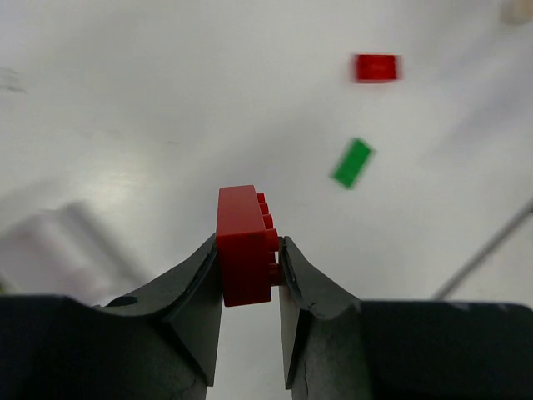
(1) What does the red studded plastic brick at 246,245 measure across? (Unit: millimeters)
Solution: Probably around 24 mm.
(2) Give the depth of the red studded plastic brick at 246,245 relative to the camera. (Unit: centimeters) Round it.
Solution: Maybe 13 cm.
